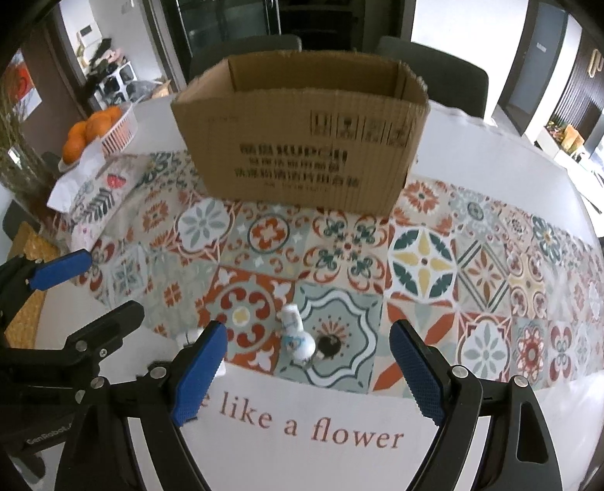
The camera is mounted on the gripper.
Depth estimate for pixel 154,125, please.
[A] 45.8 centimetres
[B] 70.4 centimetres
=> [A]
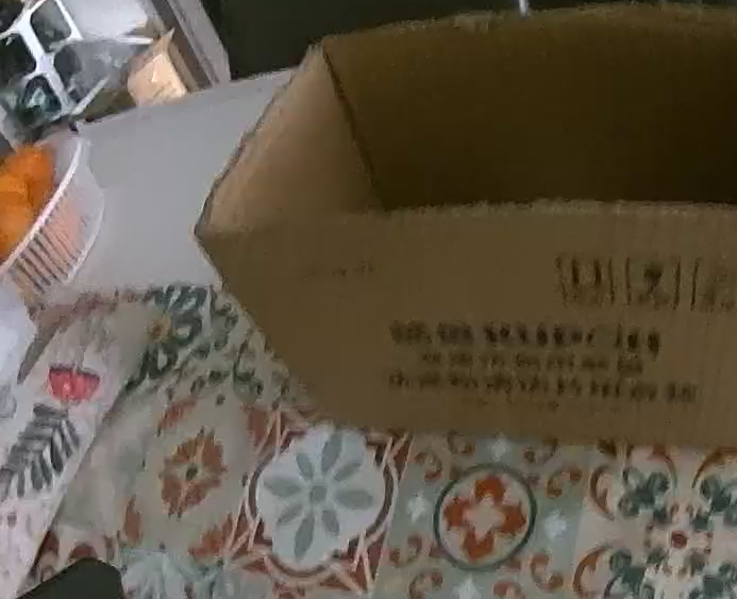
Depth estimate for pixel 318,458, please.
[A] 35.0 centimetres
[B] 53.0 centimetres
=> [A]
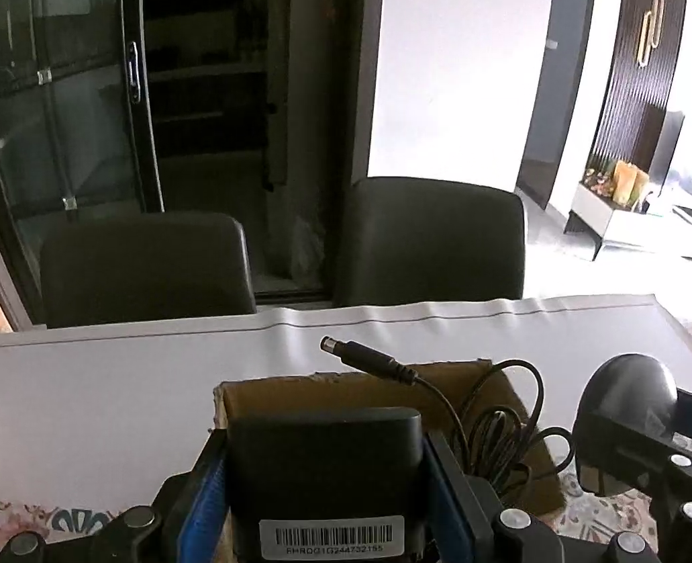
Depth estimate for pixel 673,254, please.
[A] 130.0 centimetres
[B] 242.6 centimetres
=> [B]
